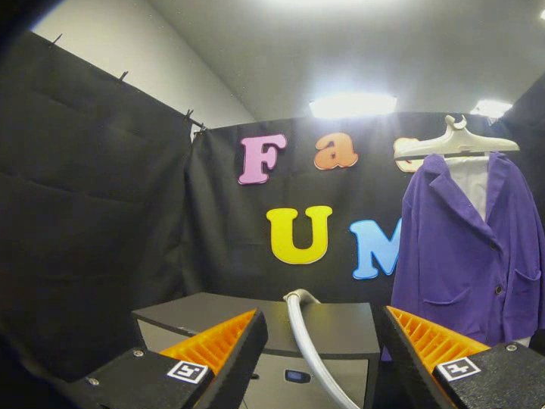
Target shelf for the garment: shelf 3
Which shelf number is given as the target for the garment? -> The target is shelf 3.
how far between the surface at x=345, y=51 and the surface at x=185, y=278
Give it in mm. Leave out the unit. -> 2409
What's the distance between the surface at x=109, y=242 and the purple jacket seen at x=469, y=257, in mm? Leave out the unit. -> 1167
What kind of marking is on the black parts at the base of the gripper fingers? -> Black-and-white square markers
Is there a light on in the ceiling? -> Yes, it is lit.
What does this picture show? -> A gripper with two orange-lined fingers faces a gray cabinet, a garment on a hanger and colorful letters on a black curtain.
